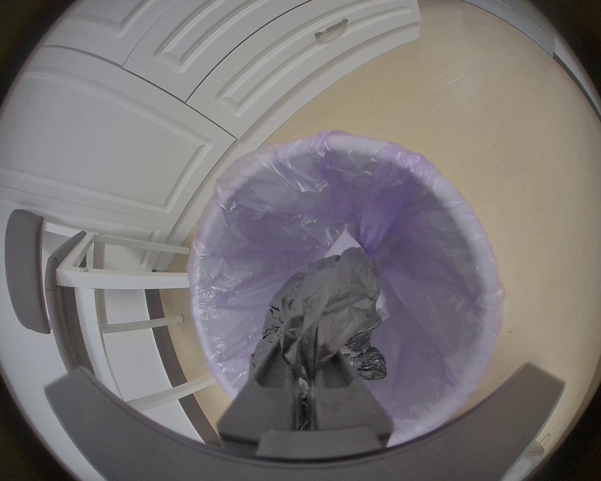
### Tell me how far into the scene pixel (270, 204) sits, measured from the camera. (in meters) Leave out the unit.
0.143

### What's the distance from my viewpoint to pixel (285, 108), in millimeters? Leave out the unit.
397

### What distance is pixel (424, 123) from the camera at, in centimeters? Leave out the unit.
25.0

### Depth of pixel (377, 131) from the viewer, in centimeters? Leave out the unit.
30.2

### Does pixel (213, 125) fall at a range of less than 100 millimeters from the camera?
No

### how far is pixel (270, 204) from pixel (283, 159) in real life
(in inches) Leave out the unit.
1.7

